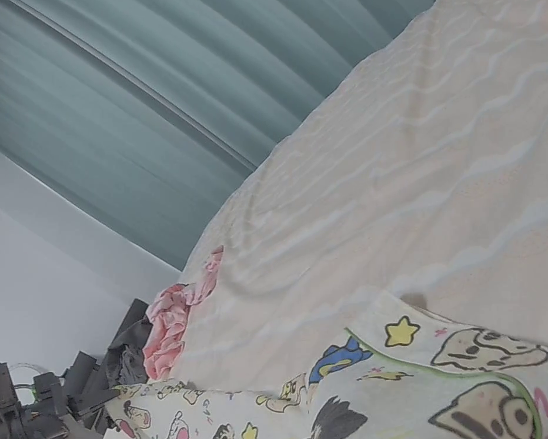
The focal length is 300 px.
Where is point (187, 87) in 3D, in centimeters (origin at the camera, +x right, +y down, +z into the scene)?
(-43.9, -67.1, 151.6)

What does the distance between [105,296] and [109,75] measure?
1.828 m

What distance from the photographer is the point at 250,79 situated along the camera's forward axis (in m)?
1.389

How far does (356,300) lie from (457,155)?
5.95 inches

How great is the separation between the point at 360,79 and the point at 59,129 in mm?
2166

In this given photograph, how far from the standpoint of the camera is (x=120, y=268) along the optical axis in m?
2.653

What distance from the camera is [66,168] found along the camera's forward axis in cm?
227.1

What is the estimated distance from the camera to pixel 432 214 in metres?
0.215

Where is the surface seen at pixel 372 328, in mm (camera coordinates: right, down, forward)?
(56, 61, 160)

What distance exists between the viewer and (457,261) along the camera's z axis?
0.548 feet

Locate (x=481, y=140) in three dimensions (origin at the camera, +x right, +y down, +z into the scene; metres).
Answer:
(0.166, -0.072, 0.216)

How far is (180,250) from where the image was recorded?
8.677 ft

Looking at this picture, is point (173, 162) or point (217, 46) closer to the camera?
point (217, 46)

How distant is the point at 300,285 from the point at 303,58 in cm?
120.0

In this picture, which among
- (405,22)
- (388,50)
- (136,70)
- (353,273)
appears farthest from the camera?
(136,70)

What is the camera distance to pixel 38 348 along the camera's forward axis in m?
2.076

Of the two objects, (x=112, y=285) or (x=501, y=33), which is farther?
(x=112, y=285)

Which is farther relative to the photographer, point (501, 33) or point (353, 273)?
point (501, 33)

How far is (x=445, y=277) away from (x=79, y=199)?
301.3 centimetres

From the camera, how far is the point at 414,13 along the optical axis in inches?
38.64

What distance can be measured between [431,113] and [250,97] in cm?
125.7

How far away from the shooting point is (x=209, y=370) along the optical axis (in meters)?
0.409

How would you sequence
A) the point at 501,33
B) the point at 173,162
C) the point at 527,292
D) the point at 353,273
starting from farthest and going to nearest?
the point at 173,162
the point at 501,33
the point at 353,273
the point at 527,292
